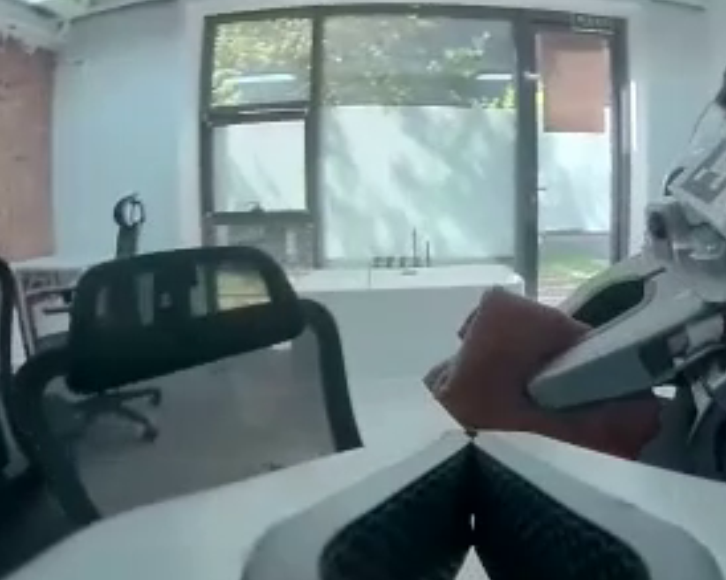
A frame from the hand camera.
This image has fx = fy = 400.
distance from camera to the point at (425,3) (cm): 267.8
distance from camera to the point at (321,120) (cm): 303.7
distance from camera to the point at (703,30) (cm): 203.5
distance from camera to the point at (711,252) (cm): 14.8
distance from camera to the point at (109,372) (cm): 52.7
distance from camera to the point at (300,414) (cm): 68.2
